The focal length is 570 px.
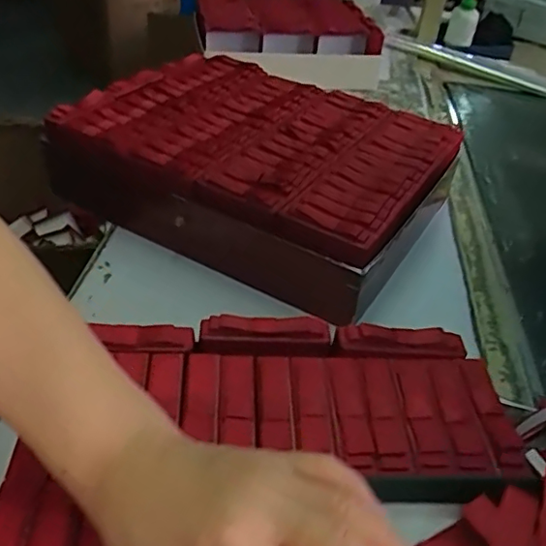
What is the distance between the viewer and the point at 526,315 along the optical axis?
1.930ft

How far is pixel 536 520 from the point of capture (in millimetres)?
268

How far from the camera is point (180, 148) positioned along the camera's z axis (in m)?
0.587

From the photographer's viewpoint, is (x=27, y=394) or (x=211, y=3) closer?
(x=27, y=394)

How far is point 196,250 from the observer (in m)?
0.593

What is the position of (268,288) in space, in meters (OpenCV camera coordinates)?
(-0.004, 0.015, 0.566)

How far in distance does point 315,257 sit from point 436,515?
0.261 m

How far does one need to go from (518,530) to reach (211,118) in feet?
1.723

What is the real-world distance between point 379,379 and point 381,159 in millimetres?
311

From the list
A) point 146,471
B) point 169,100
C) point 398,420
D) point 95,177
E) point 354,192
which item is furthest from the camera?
point 169,100

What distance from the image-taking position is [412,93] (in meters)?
1.012

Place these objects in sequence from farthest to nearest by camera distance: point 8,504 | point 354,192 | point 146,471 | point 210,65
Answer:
point 210,65, point 354,192, point 8,504, point 146,471

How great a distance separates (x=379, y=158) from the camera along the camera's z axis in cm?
60.6

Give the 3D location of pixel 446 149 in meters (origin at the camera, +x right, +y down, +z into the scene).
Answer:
(0.189, -0.135, 0.621)

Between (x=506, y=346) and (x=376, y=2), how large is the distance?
4.178ft

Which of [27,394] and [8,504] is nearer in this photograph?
[27,394]

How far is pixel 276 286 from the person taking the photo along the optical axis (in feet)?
1.836

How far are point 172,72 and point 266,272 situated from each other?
14.15 inches

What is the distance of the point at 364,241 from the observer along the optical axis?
0.490 metres

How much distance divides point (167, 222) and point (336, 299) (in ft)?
0.629

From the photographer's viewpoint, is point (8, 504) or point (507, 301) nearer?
point (8, 504)

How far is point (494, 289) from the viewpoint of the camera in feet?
1.969

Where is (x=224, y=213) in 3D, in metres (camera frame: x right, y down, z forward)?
(-0.046, -0.056, 0.540)
